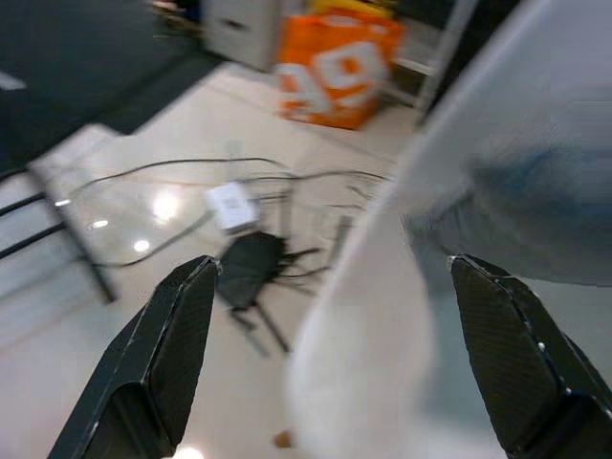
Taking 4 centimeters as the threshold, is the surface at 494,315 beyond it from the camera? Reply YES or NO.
YES
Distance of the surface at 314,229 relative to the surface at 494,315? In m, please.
0.916 meters
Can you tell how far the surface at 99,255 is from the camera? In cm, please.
89.3 centimeters
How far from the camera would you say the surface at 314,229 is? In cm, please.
100.2 centimeters
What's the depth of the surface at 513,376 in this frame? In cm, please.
7.8 centimeters
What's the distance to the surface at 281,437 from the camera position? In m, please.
0.750 meters
